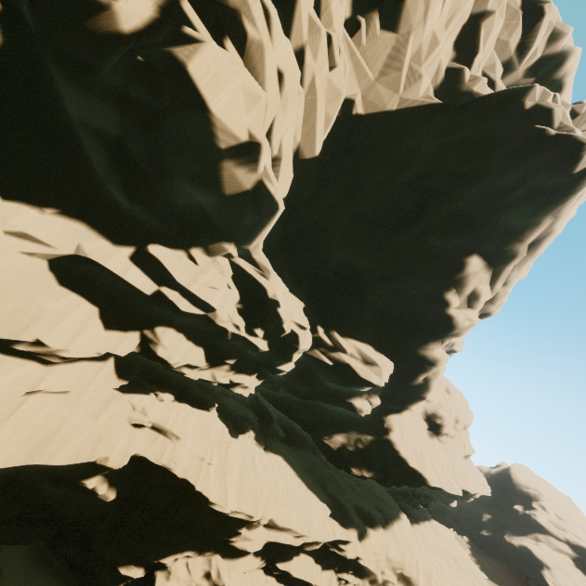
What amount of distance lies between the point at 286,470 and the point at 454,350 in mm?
29924

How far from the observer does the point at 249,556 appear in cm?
1585

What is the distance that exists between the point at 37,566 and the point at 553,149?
1413 inches

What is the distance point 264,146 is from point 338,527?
78.2ft

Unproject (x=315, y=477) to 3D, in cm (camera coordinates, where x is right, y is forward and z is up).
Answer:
(186, 2470, -1533)

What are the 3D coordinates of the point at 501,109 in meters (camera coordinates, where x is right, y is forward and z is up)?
(12.14, 17.14, 10.67)

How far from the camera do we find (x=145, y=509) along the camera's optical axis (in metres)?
13.5

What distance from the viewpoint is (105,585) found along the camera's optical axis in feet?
44.1

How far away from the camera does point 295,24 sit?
1029 cm

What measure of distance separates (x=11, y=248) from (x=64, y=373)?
428cm

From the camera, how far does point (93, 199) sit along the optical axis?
342 inches

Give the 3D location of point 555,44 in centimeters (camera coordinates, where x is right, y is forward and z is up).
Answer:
(1838, 2059, 1739)

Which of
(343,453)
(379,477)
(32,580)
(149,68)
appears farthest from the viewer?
(343,453)

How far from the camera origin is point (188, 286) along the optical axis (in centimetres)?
1115

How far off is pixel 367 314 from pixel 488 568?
2523 inches

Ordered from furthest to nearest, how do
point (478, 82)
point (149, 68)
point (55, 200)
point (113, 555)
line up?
point (478, 82) > point (113, 555) > point (55, 200) > point (149, 68)

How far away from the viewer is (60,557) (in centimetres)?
1342

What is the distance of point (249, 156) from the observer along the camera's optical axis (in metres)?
8.38

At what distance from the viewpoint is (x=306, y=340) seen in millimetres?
16508

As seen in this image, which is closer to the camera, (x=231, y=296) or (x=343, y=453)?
(x=231, y=296)

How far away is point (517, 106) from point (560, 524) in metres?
81.7

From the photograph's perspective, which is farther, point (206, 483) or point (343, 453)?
point (343, 453)

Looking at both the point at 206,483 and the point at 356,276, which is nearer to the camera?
the point at 206,483
